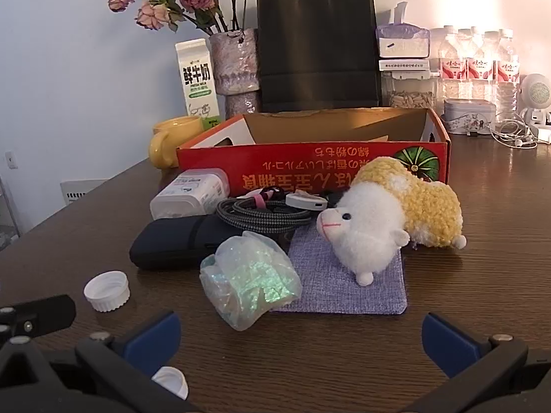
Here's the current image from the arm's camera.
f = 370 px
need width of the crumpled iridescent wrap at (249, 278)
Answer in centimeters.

6 centimeters.

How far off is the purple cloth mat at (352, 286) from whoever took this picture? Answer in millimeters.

272 millimeters.

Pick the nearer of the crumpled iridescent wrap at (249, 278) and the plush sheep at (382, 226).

The crumpled iridescent wrap.

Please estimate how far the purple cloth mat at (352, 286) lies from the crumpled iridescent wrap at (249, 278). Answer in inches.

3 inches.

